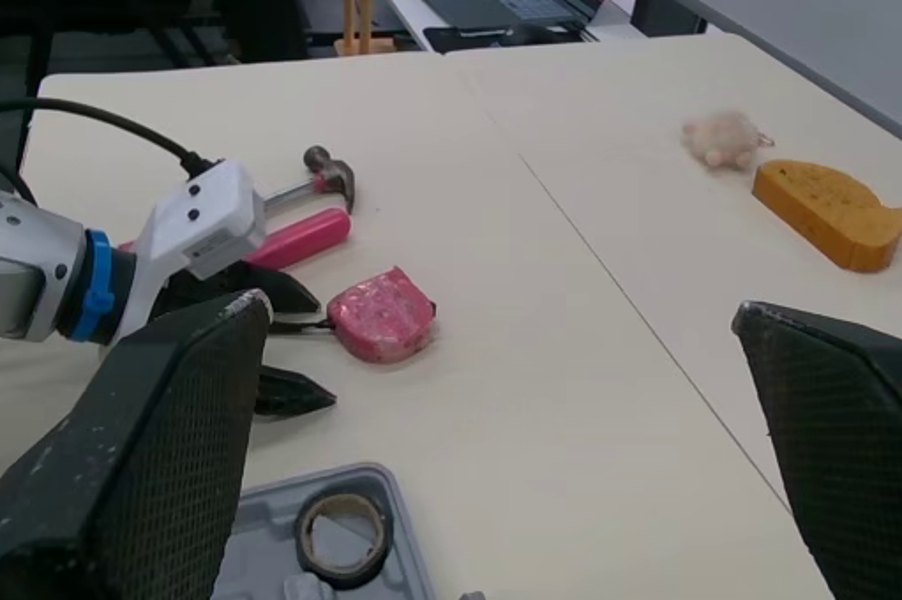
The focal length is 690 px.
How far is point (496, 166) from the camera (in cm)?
56.6
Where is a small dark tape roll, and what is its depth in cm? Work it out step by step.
Location: (350, 502)
Opposite edges: (299, 515), (386, 559)
Size in the image = √((386 - 299)² + (559 - 515)²) = 97 px
Real size ≈ 4.4 cm
Distance = focal length × real size / size in the image = 690 × 4.4 / 97 = 31.3 cm
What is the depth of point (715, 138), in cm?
56.7
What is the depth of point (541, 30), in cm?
96.4
